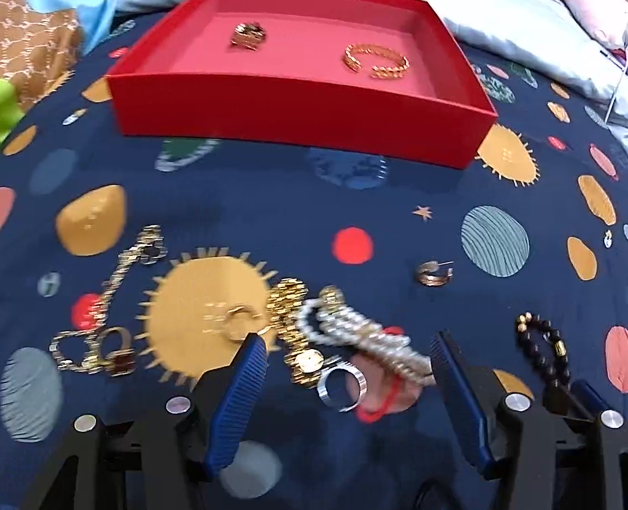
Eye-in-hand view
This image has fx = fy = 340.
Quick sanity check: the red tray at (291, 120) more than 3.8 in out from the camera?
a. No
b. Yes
b

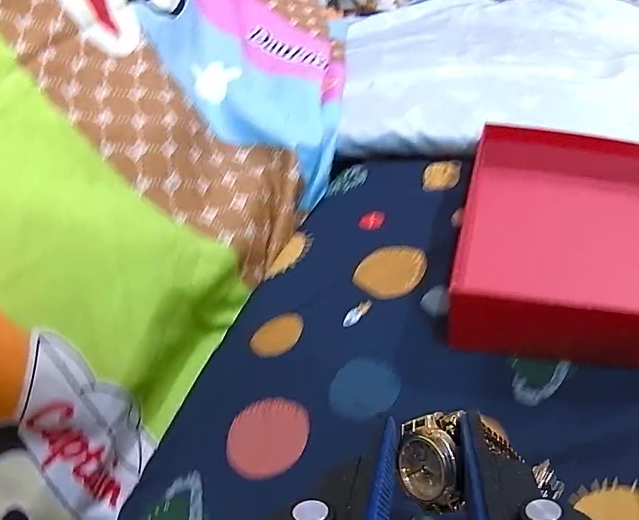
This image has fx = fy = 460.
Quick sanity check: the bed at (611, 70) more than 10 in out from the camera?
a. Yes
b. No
a

